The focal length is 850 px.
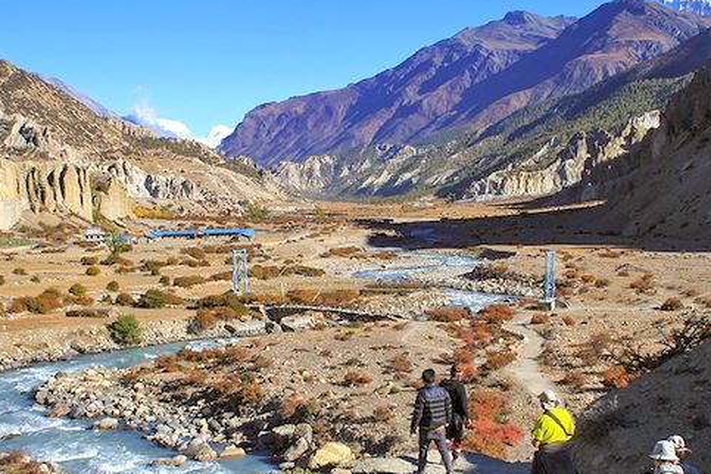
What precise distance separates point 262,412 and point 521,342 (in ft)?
42.5

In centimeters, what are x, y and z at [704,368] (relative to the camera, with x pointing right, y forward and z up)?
(656, 1591, -248)

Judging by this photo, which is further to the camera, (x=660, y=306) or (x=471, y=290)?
(x=471, y=290)

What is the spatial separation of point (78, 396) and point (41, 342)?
9.86 meters

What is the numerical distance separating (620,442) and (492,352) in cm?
1774

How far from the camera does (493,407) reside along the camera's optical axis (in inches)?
940

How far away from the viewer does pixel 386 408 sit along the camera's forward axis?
24313 millimetres

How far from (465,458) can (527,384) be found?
38.4 feet

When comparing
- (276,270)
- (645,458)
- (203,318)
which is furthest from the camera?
(276,270)

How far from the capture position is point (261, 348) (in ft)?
117

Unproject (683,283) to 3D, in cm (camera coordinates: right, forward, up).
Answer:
(1818, 4702, -259)

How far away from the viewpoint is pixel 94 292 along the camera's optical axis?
5182 centimetres

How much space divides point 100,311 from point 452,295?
22.0 metres

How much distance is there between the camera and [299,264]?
2901 inches

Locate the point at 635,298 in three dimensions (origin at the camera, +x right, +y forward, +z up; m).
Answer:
(14.61, 44.32, -3.21)

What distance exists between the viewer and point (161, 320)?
140 ft

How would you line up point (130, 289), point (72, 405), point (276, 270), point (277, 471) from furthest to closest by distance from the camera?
point (276, 270) > point (130, 289) > point (72, 405) > point (277, 471)

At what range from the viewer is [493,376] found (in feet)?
91.8

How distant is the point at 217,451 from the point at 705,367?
1292 centimetres

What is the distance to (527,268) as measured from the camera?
197 feet

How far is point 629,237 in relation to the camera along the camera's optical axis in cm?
7598

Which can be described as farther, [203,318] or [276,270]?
[276,270]
